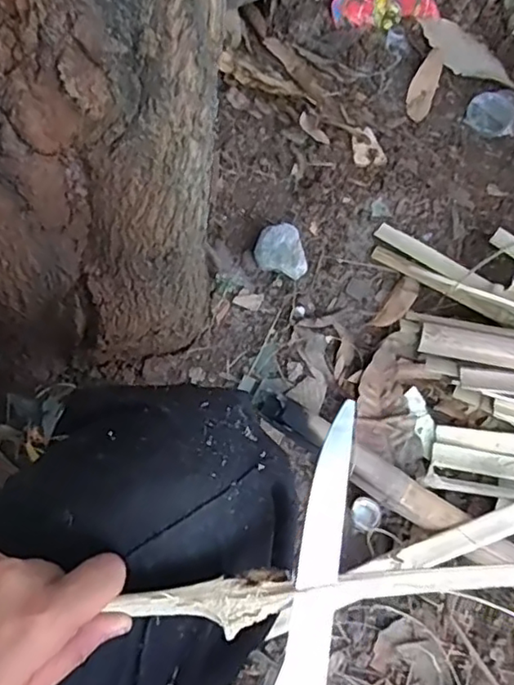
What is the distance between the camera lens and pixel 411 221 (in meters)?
0.935

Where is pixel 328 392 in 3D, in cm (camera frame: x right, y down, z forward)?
(9.7, 6.8, 82.8)

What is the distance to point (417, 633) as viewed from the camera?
2.328ft

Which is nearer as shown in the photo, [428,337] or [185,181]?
[185,181]

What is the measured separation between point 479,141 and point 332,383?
498 mm

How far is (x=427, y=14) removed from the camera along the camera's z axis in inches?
40.32

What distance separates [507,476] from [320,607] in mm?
558

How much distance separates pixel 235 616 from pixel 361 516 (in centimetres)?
50.7

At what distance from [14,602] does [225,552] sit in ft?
0.332

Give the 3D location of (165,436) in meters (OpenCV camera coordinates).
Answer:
(-0.046, 0.047, 0.305)

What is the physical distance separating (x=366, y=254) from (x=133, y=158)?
0.499m

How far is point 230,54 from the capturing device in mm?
997

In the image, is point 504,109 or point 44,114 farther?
point 504,109

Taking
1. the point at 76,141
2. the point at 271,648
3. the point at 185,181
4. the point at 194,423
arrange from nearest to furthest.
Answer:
the point at 194,423 → the point at 76,141 → the point at 185,181 → the point at 271,648

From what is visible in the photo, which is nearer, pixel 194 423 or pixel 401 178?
pixel 194 423

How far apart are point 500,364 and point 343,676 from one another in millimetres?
409

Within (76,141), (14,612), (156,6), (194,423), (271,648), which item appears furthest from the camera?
(271,648)

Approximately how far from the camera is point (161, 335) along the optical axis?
74.2 cm

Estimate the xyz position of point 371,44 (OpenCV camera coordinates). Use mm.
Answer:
(194, -506, 1023)

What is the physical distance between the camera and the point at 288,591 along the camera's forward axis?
0.285m

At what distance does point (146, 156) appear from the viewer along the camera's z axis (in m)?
0.483

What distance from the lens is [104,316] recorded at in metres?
0.629

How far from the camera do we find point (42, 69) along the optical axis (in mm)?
394
